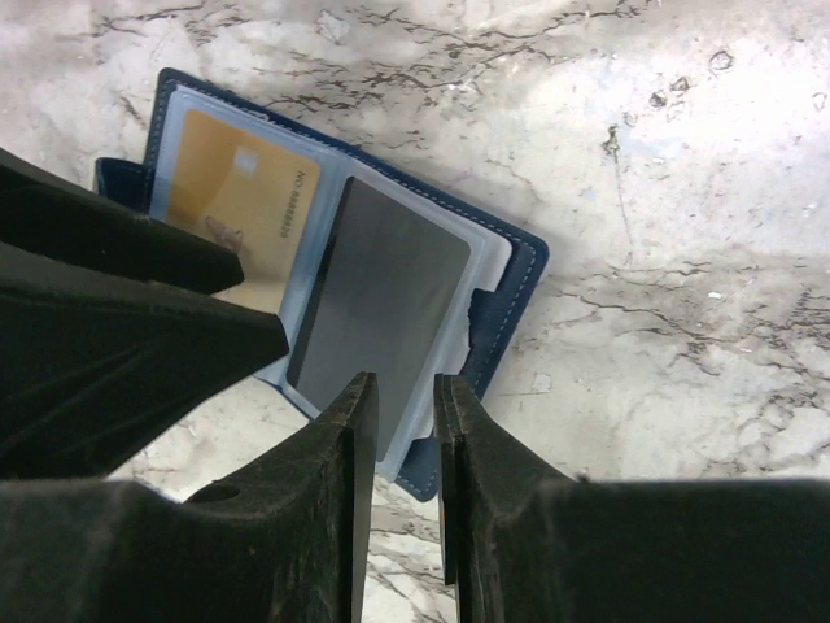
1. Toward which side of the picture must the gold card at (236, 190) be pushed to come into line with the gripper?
right
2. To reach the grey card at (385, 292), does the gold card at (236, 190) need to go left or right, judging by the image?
right
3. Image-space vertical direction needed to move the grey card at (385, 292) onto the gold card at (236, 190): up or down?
up
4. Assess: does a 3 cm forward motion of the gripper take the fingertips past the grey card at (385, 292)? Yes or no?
no
